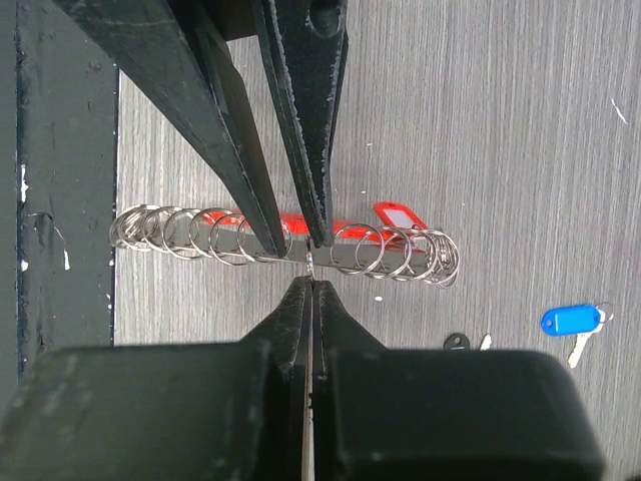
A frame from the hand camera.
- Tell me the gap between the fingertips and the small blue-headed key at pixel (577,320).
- 26.9 cm
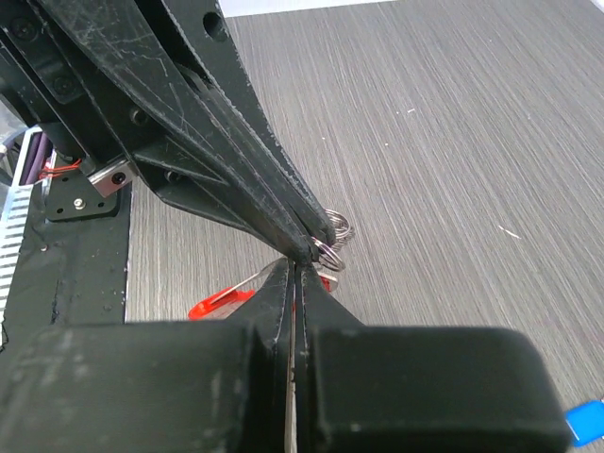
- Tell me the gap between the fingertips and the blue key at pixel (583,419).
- 28.3 cm
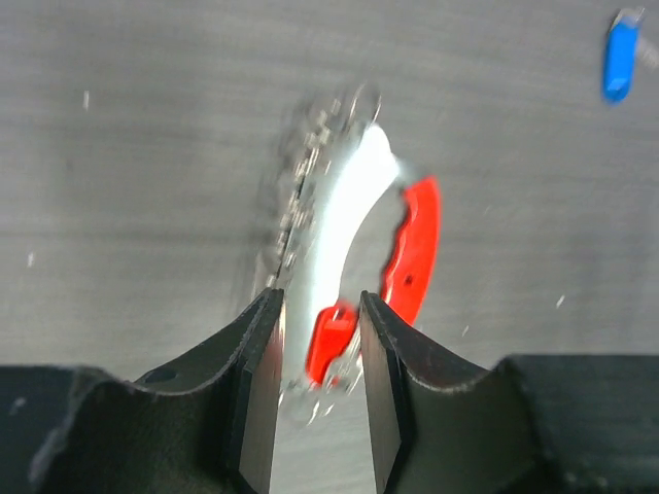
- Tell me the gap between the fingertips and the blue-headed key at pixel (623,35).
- 26.5 cm
